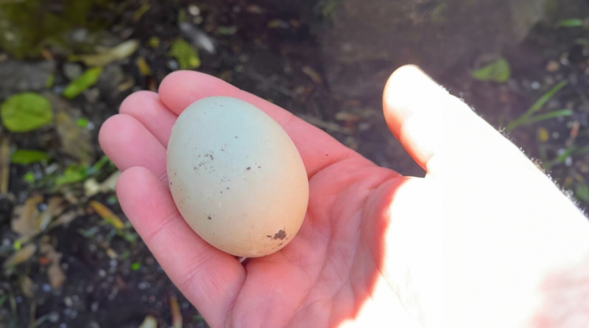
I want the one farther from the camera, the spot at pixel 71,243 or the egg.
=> The spot at pixel 71,243.
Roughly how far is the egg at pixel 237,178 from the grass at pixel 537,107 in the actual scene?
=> About 227 mm.
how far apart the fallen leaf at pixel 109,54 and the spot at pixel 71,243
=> About 119 mm.
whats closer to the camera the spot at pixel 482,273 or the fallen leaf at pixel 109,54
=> The spot at pixel 482,273.
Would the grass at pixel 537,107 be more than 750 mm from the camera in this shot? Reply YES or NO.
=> NO.
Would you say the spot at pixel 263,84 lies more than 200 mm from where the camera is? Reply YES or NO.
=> YES.
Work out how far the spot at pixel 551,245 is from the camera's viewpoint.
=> About 250 mm.
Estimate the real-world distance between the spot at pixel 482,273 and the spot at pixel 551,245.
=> About 27 mm.
